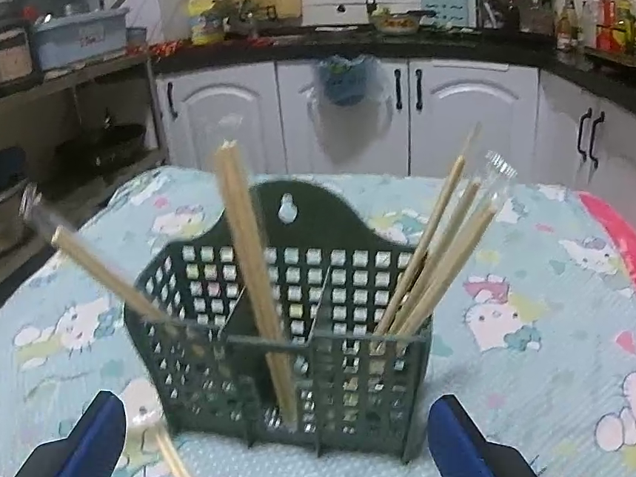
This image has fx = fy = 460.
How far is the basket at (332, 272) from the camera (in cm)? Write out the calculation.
Physical span ≈ 17.1 cm
Opposite edges: (268, 440), (292, 180)
Span in the image = sqrt((292 - 268)^2 + (440 - 180)^2) = 261 px
Depth = focal length * physical span / span in the image = 460 * 17.1 / 261 = 30.1 cm
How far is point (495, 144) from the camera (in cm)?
122.8
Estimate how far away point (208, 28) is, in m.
1.683
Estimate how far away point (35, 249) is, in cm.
98.3
